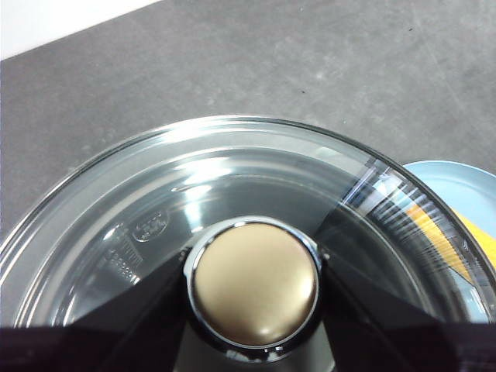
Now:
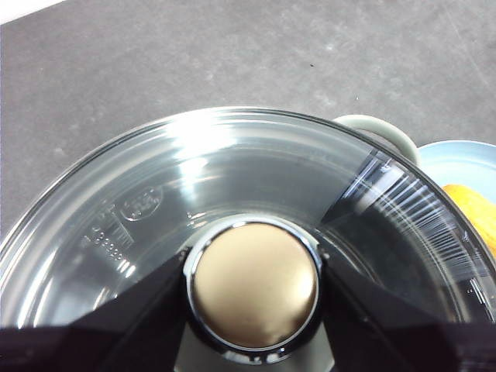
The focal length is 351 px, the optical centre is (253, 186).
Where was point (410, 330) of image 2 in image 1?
on the gripper
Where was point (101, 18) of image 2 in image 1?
[111, 49]
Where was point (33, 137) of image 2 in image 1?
[48, 157]
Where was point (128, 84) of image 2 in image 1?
[135, 108]
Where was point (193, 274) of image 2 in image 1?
moved
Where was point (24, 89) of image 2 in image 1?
[40, 113]
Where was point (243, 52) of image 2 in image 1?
[241, 80]
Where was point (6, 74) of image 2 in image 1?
[23, 99]
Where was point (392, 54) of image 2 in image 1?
[376, 82]
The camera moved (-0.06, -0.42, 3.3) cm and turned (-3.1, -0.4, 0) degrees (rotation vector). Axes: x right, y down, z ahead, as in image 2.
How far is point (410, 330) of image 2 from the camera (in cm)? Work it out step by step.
Match in image 1: it moves with the camera, so can't triangulate
Depth by eye ≈ 6.6 cm
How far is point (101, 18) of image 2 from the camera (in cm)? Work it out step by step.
Match in image 1: (111, 49)
Lens distortion: small
With the camera's turn undone = (111, 49) rotated by (3.1, 0.4, 0) degrees = (111, 27)
Shift in x = 111 − 101 = 10 px
Pixels from centre = 111 − 253 = -142 px
Depth = (focal length × move right − pixels from centre × move ahead) ÷ shift = (351 × (-0.06) − (-142) × 3.3) ÷ 10 = (-21.06 − (-468.6)) ÷ 10 = 447.54 ÷ 10 = 44.8 cm
